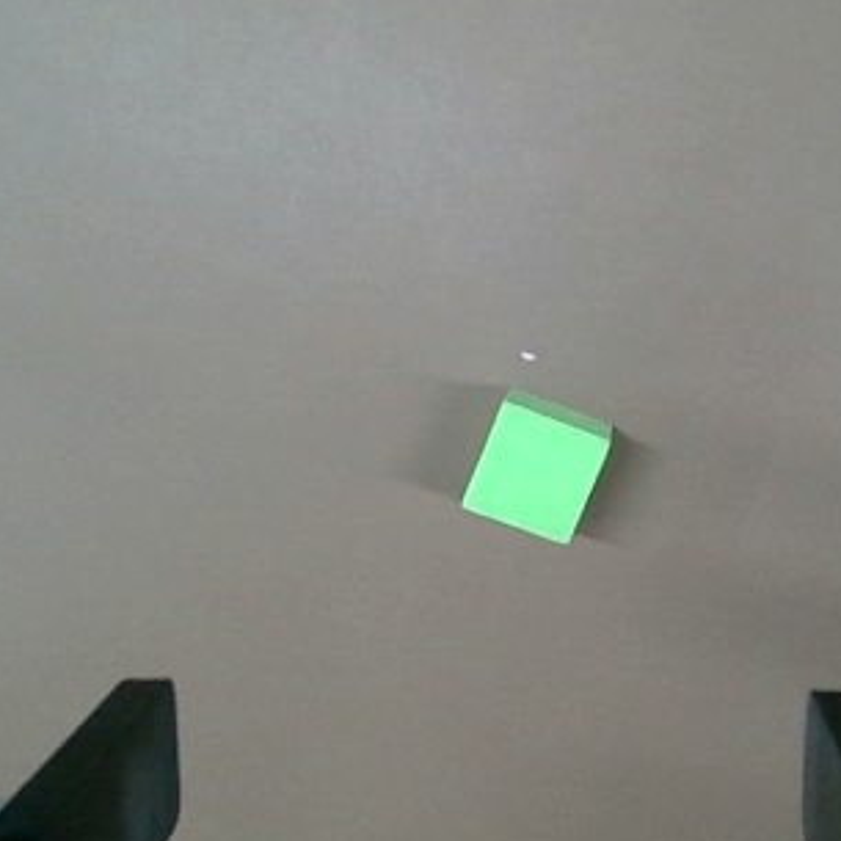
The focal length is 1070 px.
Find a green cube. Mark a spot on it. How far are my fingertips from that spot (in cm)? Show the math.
Where the fingertips would meet: at (492, 744), depth ≈ 16.4 cm
Green cube: at (541, 459), depth ≈ 55.4 cm
Ahead = object depth − fingertip depth = 55.4 − 16.4 = 39.0 cm
Right of the fingertips ≈ 0.1 cm
Down from the fingertips ≈ -0.1 cm
Total distance = √(ahead² + right² + down²) = √(39.0² + 0.1² + (-0.1)²) = 39.0 cm
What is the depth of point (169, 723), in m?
0.149
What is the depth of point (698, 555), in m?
0.611
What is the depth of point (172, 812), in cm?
15.0
